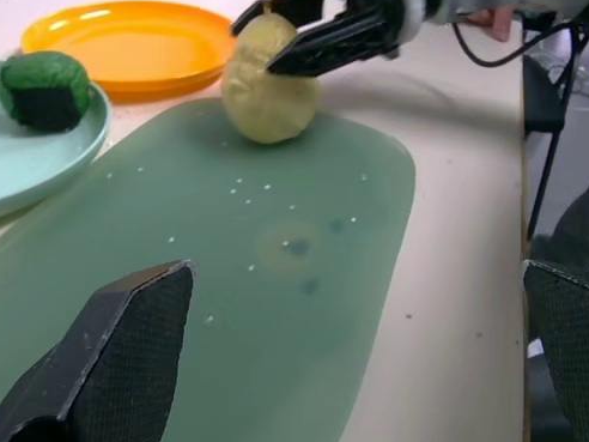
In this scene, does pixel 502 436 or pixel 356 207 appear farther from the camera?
pixel 356 207

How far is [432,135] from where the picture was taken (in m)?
0.38

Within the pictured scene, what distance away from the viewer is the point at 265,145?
1.143ft

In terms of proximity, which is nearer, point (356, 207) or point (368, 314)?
point (368, 314)

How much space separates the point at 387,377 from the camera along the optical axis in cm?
21.3

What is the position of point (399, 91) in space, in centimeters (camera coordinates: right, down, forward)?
(9.7, -12.1, 44.0)

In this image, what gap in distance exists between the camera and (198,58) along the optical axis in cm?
46.2

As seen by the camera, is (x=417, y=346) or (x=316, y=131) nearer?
(x=417, y=346)

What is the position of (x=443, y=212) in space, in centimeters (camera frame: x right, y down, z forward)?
(9.8, -0.5, 30.8)

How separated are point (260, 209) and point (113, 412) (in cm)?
23.2

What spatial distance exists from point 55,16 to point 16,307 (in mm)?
369

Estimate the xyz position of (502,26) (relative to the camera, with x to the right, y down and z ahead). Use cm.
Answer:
(26.2, -24.5, 59.0)

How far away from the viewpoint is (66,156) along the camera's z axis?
326 mm

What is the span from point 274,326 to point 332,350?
0.03 m

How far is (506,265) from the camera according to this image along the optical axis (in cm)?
27.5

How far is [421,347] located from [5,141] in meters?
0.31

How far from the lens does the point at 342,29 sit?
30.0 cm

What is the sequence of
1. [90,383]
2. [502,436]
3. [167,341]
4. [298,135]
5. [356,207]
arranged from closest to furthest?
[90,383] < [167,341] < [502,436] < [356,207] < [298,135]

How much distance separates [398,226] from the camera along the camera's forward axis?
292 mm

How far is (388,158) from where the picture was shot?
0.35m

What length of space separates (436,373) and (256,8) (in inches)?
11.17

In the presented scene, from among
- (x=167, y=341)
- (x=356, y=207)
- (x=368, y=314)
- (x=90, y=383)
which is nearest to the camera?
(x=90, y=383)

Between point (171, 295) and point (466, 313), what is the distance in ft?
0.65
